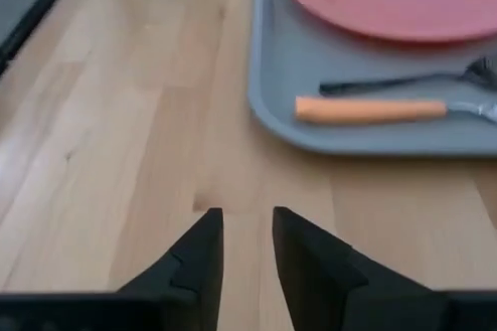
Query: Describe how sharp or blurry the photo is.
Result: Soft and somewhat blurry
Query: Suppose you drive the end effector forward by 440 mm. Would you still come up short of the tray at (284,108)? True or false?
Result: False
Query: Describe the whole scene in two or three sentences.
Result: A gripper with two black fingers is above a light wooden surface. At the upper right, a grey tray holds a pinkish-red plate and two utensils, one with an orange handle and one that is dark. A dark object is partly visible at the upper left edge.
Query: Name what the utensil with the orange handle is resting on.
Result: A grey tray
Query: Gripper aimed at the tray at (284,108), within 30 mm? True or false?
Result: False
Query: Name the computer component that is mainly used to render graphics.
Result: The GPU (graphics card)
